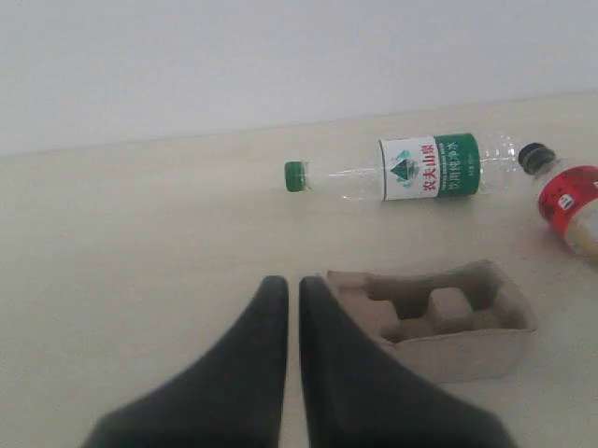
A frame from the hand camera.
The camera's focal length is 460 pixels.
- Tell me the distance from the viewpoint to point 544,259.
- 38.4 cm, roughly.
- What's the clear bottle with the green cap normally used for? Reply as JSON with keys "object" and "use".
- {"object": "clear bottle with green cap", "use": "holding drinking water"}
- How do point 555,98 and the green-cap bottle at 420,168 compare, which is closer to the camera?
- I'd say the green-cap bottle at 420,168.
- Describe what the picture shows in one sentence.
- Two plastic bottles lie on their sides on a pale surface behind an open beige tray-like holder, with a dark gripper part sticking up from the bottom edge.
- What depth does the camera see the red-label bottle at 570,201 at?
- Roughly 38.0 cm from the viewpoint.
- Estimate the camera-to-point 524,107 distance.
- Depth: 63.3 cm.
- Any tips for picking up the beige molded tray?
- Pinch one wall lightly, don't crush it.
